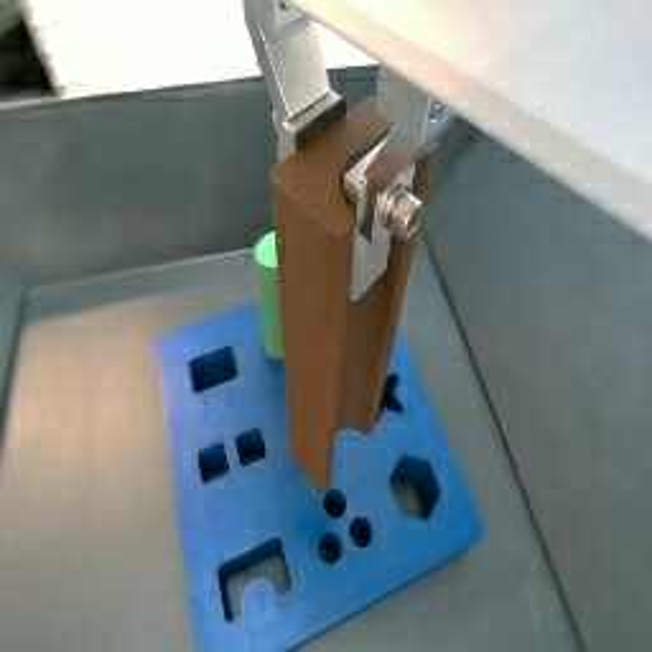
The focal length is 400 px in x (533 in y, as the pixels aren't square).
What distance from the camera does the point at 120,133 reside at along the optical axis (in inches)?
15.92

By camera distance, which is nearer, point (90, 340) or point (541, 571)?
point (541, 571)

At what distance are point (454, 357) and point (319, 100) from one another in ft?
1.19

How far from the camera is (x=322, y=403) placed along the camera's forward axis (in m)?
0.17

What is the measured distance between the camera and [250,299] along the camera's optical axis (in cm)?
46.8

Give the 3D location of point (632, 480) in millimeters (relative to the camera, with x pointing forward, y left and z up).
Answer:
(323, -258, -95)

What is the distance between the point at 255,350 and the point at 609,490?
1.055 feet

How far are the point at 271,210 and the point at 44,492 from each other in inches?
12.57

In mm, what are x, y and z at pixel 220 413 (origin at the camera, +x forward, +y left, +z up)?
(351, 87, -58)

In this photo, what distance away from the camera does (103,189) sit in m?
0.43

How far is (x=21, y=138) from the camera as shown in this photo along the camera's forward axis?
1.262ft

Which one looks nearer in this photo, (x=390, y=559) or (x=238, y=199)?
(x=390, y=559)

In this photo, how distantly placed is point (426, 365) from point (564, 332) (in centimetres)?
13.5

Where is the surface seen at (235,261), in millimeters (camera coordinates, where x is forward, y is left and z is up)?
(492, 103, 60)

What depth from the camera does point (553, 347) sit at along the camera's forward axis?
0.38 m

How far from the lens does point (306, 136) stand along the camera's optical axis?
128 mm

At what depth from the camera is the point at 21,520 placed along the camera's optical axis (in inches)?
13.84

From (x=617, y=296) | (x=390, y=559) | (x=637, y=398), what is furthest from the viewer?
(x=617, y=296)

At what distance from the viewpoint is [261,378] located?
0.37 metres

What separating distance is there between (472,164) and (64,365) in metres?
0.50

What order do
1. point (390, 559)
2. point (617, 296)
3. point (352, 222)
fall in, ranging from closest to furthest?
point (352, 222), point (390, 559), point (617, 296)

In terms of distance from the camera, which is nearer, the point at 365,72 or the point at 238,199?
the point at 365,72

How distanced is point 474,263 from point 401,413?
187mm
